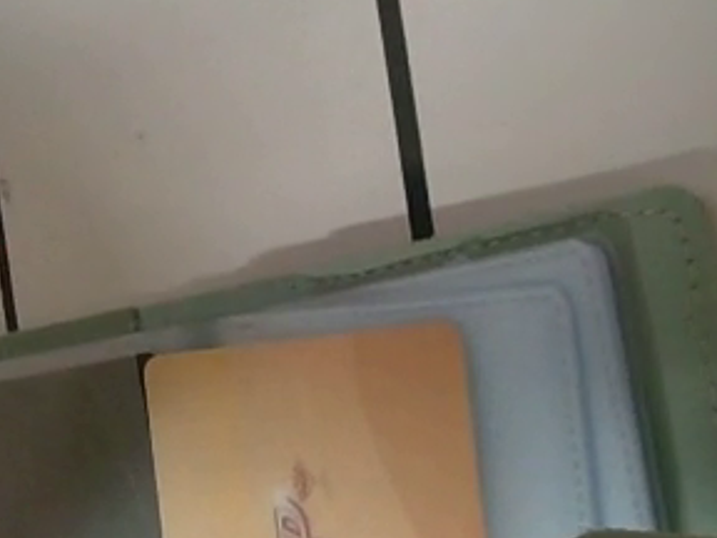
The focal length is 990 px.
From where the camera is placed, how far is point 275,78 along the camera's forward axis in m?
0.158

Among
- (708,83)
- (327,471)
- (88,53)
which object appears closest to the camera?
(708,83)

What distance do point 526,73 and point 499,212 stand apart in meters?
0.019

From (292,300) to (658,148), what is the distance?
0.057 m

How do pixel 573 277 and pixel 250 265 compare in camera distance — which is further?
pixel 250 265

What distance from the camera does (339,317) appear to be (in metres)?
0.139

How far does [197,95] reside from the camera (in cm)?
16.8

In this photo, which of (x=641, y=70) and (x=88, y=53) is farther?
(x=88, y=53)

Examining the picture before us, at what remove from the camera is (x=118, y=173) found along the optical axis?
179mm

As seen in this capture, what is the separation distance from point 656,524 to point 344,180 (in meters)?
0.068

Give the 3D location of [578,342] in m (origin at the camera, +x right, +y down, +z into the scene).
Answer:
(0.027, 0.009, 0.120)

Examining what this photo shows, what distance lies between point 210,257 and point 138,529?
48 mm

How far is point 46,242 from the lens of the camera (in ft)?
0.632

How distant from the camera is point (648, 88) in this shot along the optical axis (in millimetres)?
124

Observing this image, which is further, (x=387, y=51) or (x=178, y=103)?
(x=178, y=103)

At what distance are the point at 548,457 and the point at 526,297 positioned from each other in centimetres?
2.0

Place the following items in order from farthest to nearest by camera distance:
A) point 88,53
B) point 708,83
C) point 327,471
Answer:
point 88,53 → point 327,471 → point 708,83

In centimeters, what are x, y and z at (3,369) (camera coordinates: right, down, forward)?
(-6.8, 1.9, 18.8)

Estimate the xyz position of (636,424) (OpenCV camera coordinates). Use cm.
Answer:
(3.3, 1.9, 11.7)

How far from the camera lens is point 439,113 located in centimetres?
14.1

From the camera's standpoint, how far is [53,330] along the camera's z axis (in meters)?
0.189

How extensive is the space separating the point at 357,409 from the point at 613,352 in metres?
0.037

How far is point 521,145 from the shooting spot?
134 mm
